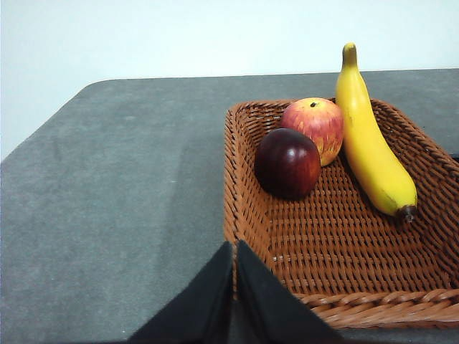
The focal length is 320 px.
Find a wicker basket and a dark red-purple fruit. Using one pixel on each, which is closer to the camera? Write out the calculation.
Wicker basket: at (366, 269), depth ≈ 25.0 cm
Dark red-purple fruit: at (287, 158), depth ≈ 29.3 cm
Compare the depths: 25.0 < 29.3
Closer to the camera: wicker basket
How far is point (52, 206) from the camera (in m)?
0.338
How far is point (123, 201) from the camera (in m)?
0.342
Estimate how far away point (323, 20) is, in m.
0.644
